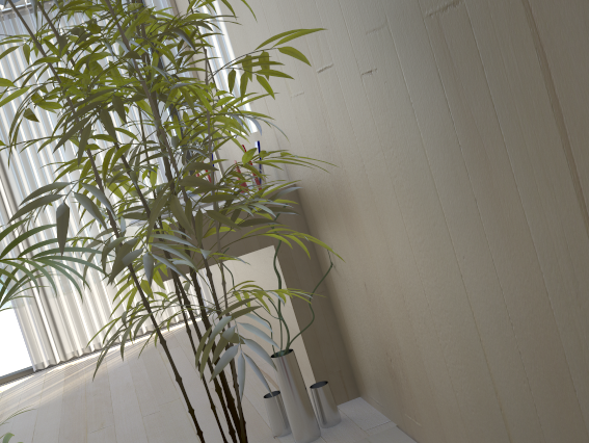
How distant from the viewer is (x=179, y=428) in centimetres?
349

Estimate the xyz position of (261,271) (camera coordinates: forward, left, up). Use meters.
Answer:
(3.56, 0.13, -0.19)

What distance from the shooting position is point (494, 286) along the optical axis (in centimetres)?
176

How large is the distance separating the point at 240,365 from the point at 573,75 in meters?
0.81

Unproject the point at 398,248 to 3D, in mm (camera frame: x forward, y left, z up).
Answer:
(2258, -255, -65)

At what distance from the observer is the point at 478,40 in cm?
149

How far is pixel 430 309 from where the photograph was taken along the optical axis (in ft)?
7.12

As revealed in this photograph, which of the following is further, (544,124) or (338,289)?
(338,289)

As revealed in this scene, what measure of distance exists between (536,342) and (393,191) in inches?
24.1

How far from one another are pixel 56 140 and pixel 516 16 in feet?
14.3

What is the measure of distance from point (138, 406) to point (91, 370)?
114 cm

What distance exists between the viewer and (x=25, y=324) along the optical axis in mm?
5367

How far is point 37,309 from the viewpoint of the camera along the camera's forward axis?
535 cm

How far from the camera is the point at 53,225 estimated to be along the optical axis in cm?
193

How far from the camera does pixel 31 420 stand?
4340mm

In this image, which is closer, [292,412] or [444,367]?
[444,367]

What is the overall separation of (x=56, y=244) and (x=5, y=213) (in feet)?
1.11

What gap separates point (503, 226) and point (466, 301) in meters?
0.33

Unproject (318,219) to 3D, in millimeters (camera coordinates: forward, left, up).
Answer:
(2974, -77, 6)

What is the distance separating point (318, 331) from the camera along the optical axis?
317 cm

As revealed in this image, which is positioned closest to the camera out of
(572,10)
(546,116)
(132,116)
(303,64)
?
(572,10)

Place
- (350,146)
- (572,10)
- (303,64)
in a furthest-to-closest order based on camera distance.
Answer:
(303,64) → (350,146) → (572,10)

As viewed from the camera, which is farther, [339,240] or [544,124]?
[339,240]
